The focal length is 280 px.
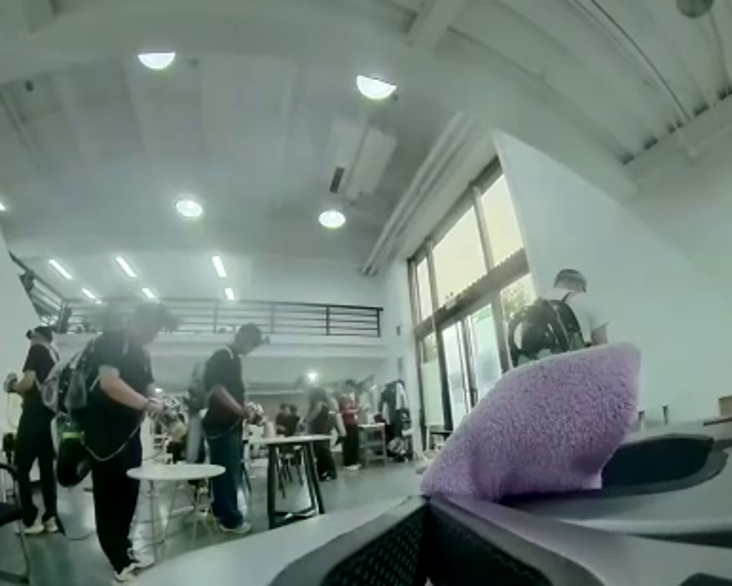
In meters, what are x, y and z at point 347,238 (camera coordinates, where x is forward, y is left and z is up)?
(6.463, 0.403, 1.213)

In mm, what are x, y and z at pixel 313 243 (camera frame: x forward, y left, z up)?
(6517, 1155, 1100)

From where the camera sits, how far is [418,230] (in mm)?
5685

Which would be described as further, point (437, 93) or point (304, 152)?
point (304, 152)

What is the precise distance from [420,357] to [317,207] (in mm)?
3558

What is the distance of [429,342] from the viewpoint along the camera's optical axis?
5.14m

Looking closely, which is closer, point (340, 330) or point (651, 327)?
point (651, 327)

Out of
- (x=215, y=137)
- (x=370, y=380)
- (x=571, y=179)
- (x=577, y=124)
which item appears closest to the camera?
(x=577, y=124)

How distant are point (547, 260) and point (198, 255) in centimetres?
646.2

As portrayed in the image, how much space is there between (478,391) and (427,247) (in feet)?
10.30

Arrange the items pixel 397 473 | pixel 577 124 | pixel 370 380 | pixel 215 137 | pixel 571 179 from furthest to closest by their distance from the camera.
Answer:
pixel 370 380, pixel 215 137, pixel 397 473, pixel 571 179, pixel 577 124

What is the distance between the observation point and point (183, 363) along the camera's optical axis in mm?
5175

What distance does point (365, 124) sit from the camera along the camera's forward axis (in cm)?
430.7

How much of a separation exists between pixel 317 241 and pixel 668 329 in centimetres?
616.5

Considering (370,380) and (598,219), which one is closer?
(598,219)

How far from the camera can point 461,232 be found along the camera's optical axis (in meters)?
4.68

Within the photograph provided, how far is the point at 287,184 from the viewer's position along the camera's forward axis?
17.338ft

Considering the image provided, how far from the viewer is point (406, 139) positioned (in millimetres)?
4494

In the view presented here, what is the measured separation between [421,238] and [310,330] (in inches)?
119.26

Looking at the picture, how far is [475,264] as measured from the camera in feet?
13.72

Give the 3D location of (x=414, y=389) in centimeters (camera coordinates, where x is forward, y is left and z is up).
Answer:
(512.4, -89.1, -182.2)

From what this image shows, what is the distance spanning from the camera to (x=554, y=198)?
249.5 centimetres

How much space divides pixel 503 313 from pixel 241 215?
16.941 ft
